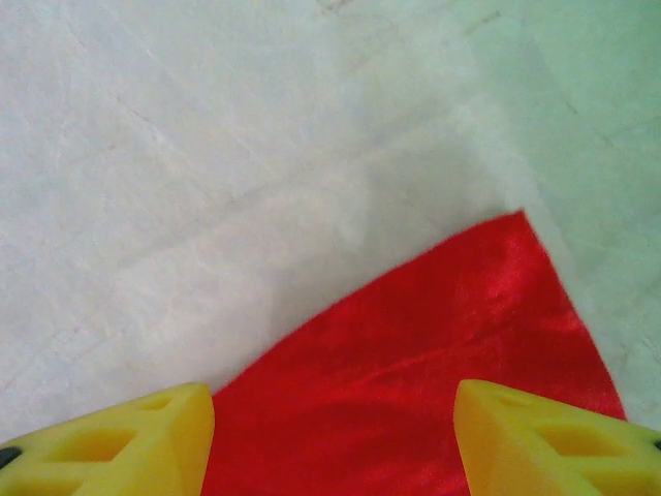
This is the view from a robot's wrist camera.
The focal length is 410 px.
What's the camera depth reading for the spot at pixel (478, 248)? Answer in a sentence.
The spot at pixel (478, 248) sits about 0.109 meters away.
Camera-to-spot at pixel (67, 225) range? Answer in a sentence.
That's 0.138 meters.
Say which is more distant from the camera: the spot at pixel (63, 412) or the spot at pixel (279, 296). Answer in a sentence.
It's the spot at pixel (63, 412).
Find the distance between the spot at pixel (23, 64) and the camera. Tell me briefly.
Close to 0.132 meters.
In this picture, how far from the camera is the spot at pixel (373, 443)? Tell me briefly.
Approximately 0.121 meters.
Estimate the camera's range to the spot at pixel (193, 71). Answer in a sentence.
It's 0.121 meters away.
